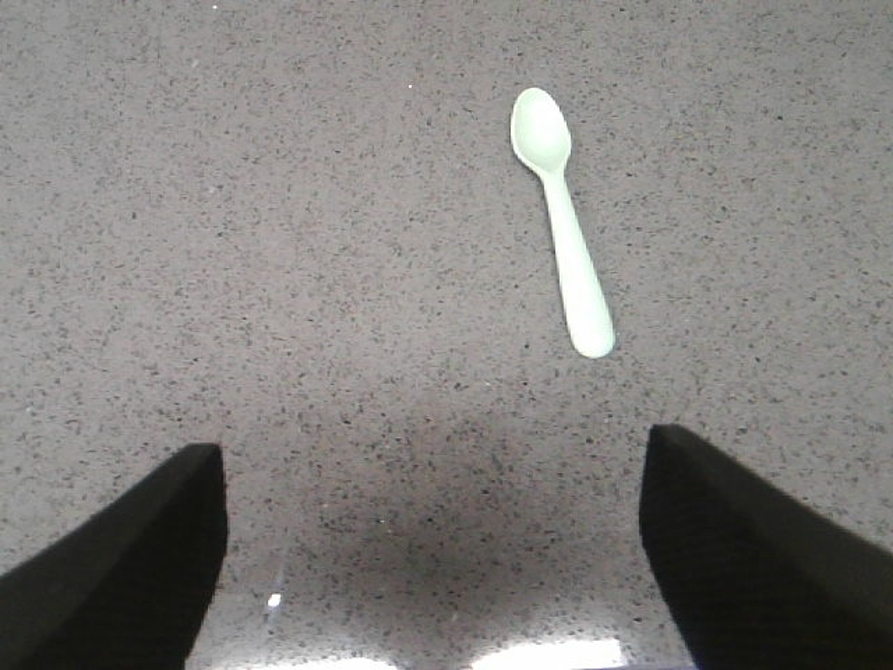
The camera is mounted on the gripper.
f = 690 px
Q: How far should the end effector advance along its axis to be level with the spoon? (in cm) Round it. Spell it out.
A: twenty-nine centimetres
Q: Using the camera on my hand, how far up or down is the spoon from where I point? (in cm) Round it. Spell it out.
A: up by two centimetres
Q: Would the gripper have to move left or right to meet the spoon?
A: right
